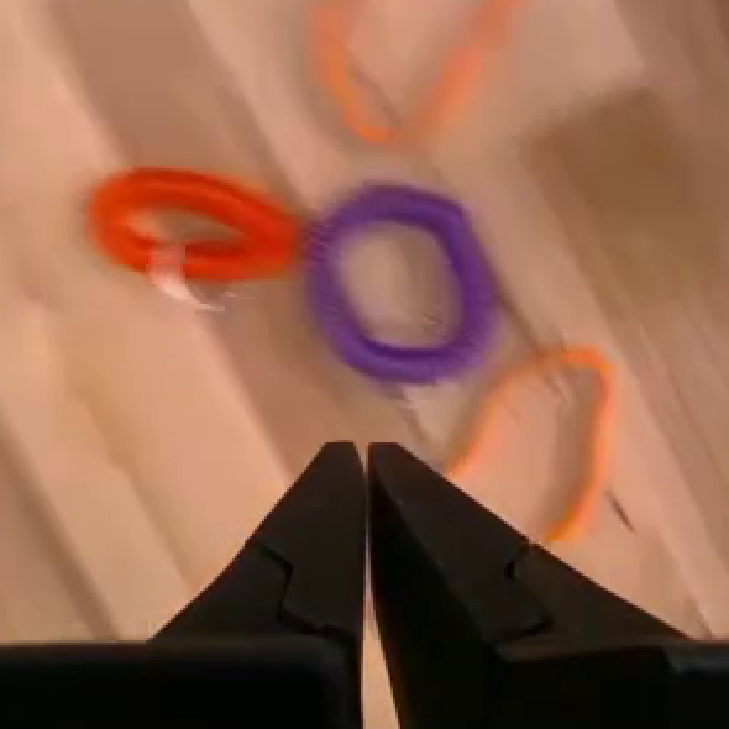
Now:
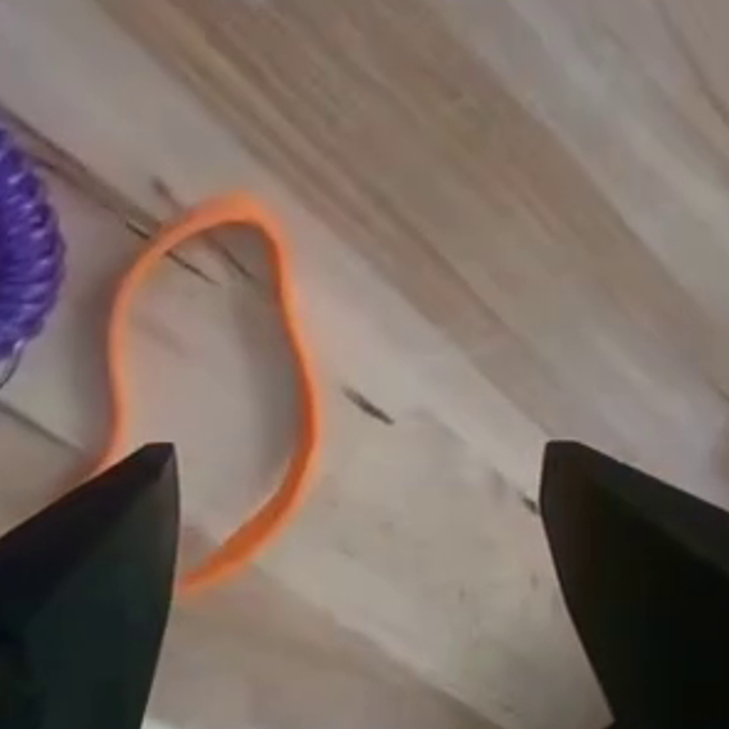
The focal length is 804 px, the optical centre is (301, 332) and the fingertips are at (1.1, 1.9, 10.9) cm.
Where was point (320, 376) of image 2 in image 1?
[598, 479]
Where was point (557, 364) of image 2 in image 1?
out of view
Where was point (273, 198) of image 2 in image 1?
[617, 366]
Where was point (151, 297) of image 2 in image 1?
[521, 390]
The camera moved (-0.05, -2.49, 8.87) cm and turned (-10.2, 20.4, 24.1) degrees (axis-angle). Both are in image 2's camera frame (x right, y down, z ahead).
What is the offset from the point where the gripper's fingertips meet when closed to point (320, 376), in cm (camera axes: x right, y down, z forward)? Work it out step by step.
Same point in image 1: (598, 479)
Lens distortion: small
Corrected for the turn = (598, 479) rotated by (10.2, -20.4, -24.1) degrees = (308, 265)
Parallax in y = 265 - 376 = -111 px
Pixels from centre = 265 - 332 = -67 px
Depth = (focal length × move down - pixels from centre × move ahead) / parallax = (804 × (-2.49) - (-67) × 8.87) / (-111) = (-2001.96 - (-594.29)) / (-111) = -1407.67 / (-111) = 12.7 cm
Right of the camera = (x - centre x) × depth / focal length = (320 - 301) × 12.7 / 804 = 0.3 cm
Down from the camera = (y - centre y) × depth / focal length = (376 - 332) × 12.7 / 804 = 0.7 cm
Offset = (right, down, depth) - fingertips = (0.3, 0.7, 12.7) - (1.1, 1.9, 10.9) = (-0.8, -1.2, 1.8) cm
Would closing now pinch that exact spot? no
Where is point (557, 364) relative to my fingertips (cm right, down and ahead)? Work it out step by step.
Same point in image 1: out of view, so can't triangulate
Depth by eye ≈ 13.1 cm
Right of the camera = (x - centre x) × depth / focal length = (557 - 301) × 13.1 / 804 = 4.2 cm
Down from the camera = (y - centre y) × depth / focal length = (364 - 332) × 13.1 / 804 = 0.5 cm
Offset = (right, down, depth) - fingertips = (4.2, 0.5, 13.1) - (1.1, 1.9, 10.9) = (3.1, -1.4, 2.2) cm
Would closing now pinch that exact spot? no
